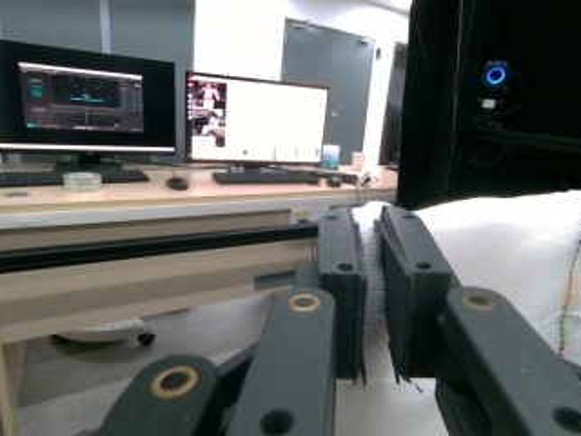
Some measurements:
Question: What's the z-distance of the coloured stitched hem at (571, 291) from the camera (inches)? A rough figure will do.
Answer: Roughly 6 inches.

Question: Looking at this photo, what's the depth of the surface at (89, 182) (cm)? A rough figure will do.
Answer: Roughly 126 centimetres.

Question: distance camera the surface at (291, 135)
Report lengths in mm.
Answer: Roughly 1765 millimetres.

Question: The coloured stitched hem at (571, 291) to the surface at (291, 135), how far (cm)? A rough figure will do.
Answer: Roughly 168 centimetres.

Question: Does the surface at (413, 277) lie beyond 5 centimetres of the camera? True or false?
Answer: True.

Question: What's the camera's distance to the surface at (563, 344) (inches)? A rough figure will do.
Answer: Roughly 6 inches.

